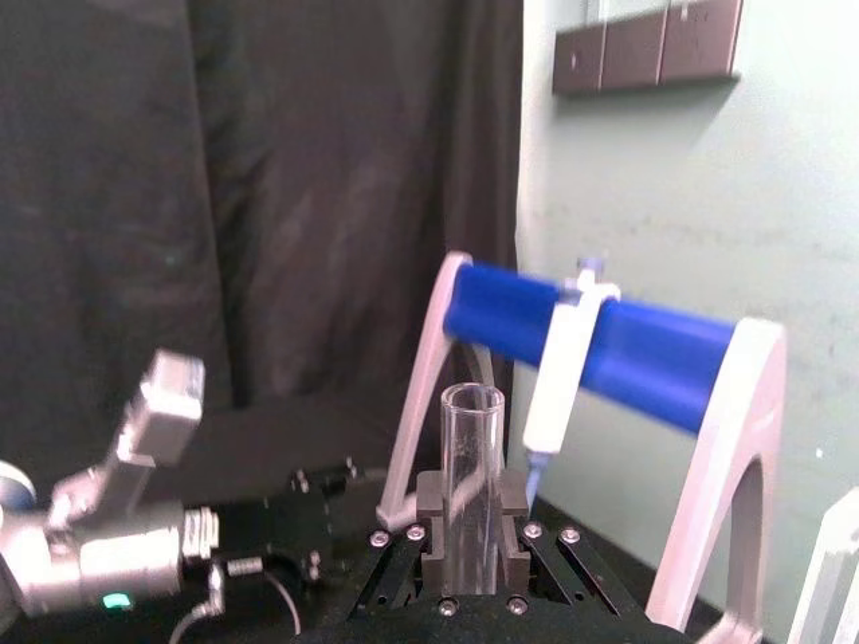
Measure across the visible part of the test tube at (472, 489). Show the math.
Physical span ≈ 1.5 cm
Edges: (442, 489), (498, 489)
Apparent span = 498 − 442 = 56 px
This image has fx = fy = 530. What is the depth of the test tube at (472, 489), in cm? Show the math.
Depth = focal length × physical span ÷ apparent span = 530 × 1.5 ÷ 56 = 14.2 cm
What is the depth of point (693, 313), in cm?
72.0
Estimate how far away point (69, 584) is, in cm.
29.7
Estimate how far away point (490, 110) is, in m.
0.83
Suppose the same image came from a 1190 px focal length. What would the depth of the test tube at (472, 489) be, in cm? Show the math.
Depth = focal length × physical span ÷ apparent span = 1190 × 1.5 ÷ 56 = 31.9 cm
